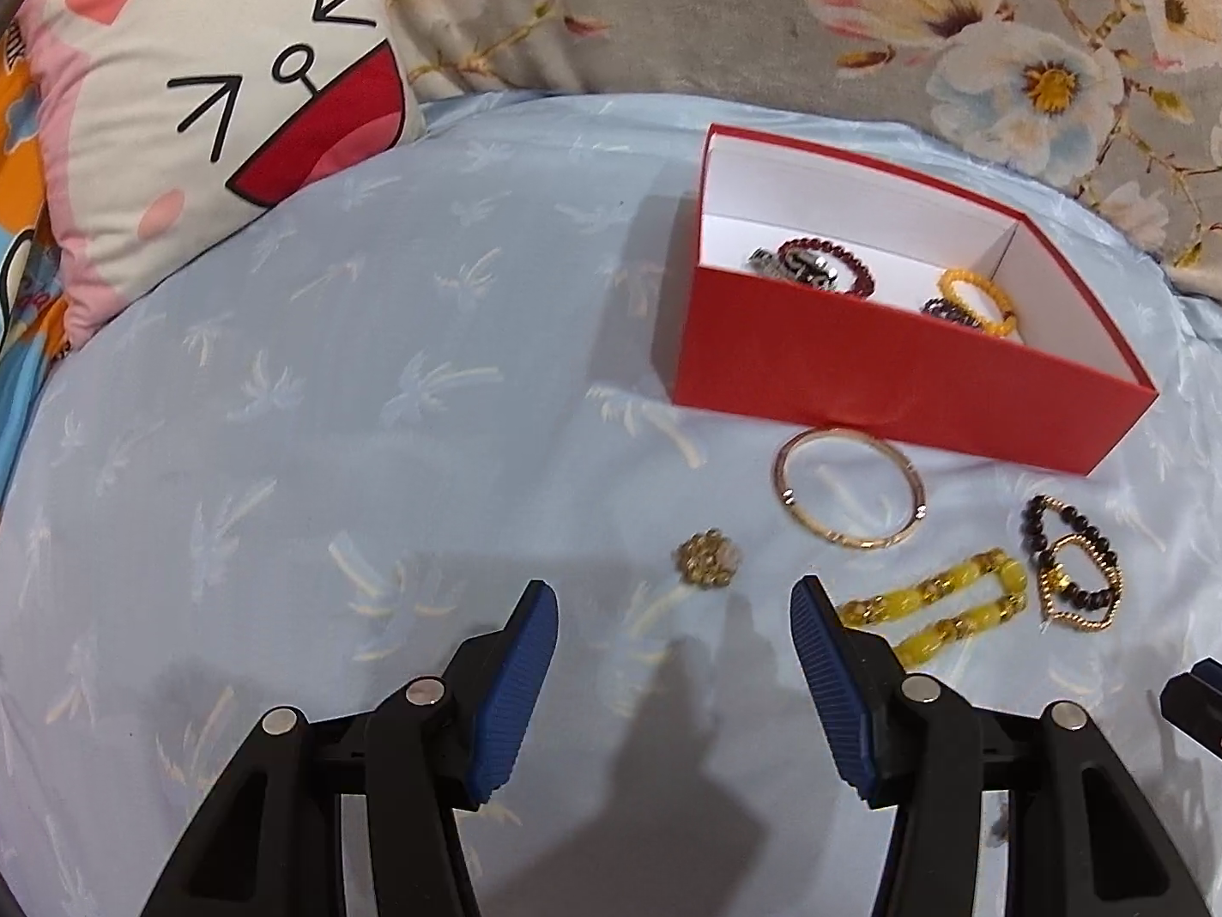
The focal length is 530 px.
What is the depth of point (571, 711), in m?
0.13
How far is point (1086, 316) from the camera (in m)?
0.22
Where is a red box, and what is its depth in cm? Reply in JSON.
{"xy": [893, 373], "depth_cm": 18.4}
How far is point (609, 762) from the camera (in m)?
0.12
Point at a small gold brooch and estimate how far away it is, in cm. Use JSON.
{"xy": [706, 558], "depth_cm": 16.4}
